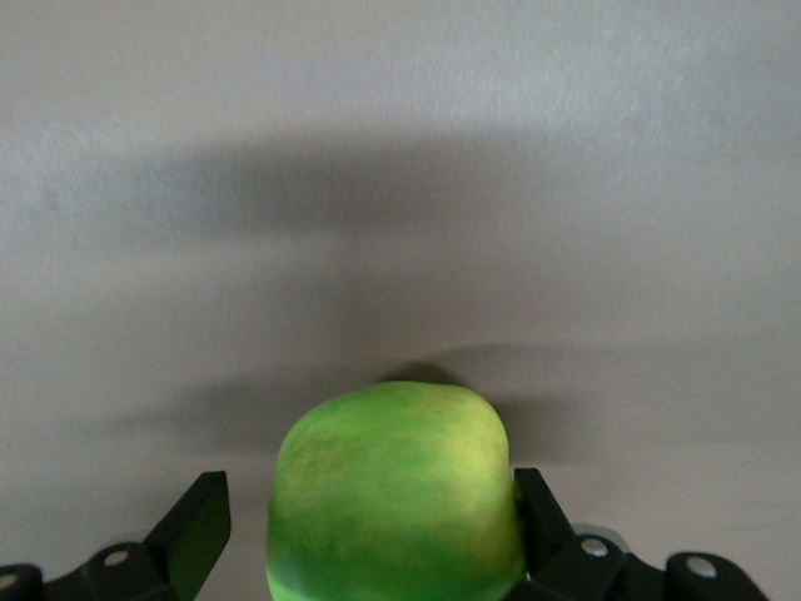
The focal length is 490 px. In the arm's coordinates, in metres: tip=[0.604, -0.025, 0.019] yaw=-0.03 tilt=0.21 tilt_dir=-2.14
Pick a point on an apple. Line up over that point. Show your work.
Apple: pixel (393, 507)
Where the gripper would land: (381, 440)
Offset right in the image ≈ 0.012 m
Offset up in the image ≈ 0.021 m, after correcting for the viewing angle (in raw pixels, the point is below the landing spot)
Image right, in the arm's axes = (cos(yaw), sin(yaw)) = (cos(-0.03), sin(-0.03)) = (1.000, -0.030)
Image up, in the arm's axes = (-sin(yaw), cos(yaw)) = (0.030, 1.000)
Move = offset right * image right + offset up * image up = 0.012 * (1.000, -0.030) + 0.021 * (0.030, 1.000) = (0.013, 0.021) m
New position = tip + move = (0.604, -0.025) + (0.013, 0.021) = (0.617, -0.004) m
Length of the move = sqrt(0.013^2 + 0.021^2) = 0.025 m
Lined up to begin with (within 0.02 m)? 0.025 >= 0.02, so no
